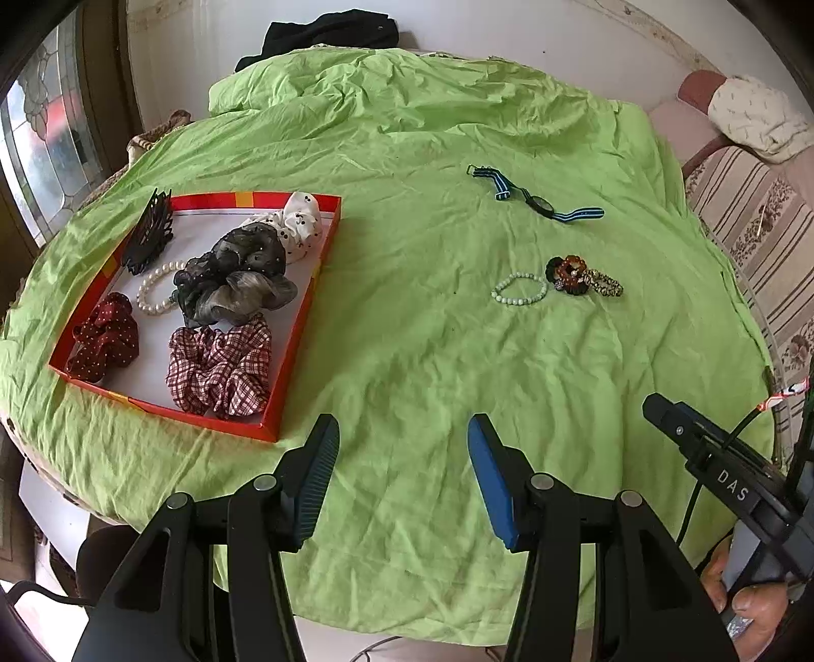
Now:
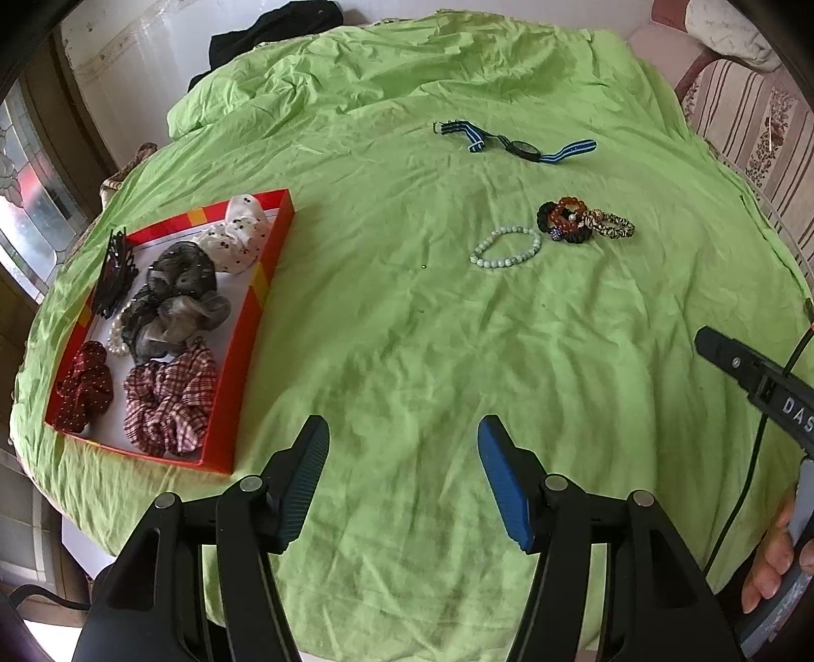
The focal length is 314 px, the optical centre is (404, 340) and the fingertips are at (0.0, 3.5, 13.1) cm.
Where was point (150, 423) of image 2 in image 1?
[204, 383]
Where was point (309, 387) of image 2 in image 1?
[362, 375]
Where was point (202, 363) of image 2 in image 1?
[263, 337]
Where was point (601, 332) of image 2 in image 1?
[586, 367]
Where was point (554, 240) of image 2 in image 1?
[557, 290]
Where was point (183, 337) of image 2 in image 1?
[249, 310]
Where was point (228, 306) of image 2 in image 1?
[294, 292]
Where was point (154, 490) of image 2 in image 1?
[183, 453]
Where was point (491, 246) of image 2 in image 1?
[508, 286]
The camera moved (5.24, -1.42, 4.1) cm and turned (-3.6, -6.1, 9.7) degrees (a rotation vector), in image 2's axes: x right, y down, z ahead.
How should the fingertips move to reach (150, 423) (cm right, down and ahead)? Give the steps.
Same point in image 1: (204, 383)
Lens distortion: too large to triangulate
Estimated depth ≈ 13.7 cm
Right of the camera ≈ -15.3 cm
Down from the camera ≈ 5.0 cm
From the fingertips = (right, down, depth) − fingertips = (-15.3, 5.0, 13.7) − (0.0, 3.5, 13.1) = (-15.3, 1.5, 0.6) cm
Between the fingers? no
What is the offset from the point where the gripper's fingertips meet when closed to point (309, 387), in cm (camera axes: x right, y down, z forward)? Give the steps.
Same point in image 1: (362, 375)
Lens distortion: small
Corrected for the turn = (362, 375) rotated by (3.6, 6.1, -9.7) degrees = (400, 359)
Disparity in x = 400 − 309 = 91 px
Pixels from centre = 400 − 404 = -4 px
Depth = (focal length × move right − pixels from centre × move ahead) ÷ disparity = (314 × 5.24 − (-4) × 4.1) ÷ 91 = (1645.36 − (-16.4)) ÷ 91 = 1661.76 ÷ 91 = 18.3 cm
Right of the camera ≈ -5.8 cm
Down from the camera ≈ 2.9 cm
From the fingertips = (right, down, depth) − fingertips = (-5.8, 2.9, 18.3) − (0.0, 3.5, 13.1) = (-5.8, -0.6, 5.2) cm
Between the fingers? no
